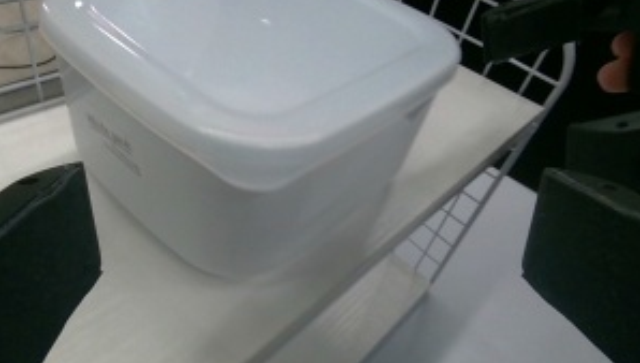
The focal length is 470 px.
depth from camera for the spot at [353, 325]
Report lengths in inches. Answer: The spot at [353, 325] sits about 14.5 inches away.
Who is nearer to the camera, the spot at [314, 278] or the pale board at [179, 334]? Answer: Pretty sure it's the pale board at [179, 334].
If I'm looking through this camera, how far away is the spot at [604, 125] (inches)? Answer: It's roughly 5.3 inches from the lens.
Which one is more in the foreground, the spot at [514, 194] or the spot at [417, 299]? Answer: the spot at [417, 299]
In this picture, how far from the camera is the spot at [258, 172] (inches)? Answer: 4.9 inches.
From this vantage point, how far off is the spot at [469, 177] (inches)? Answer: 9.3 inches.
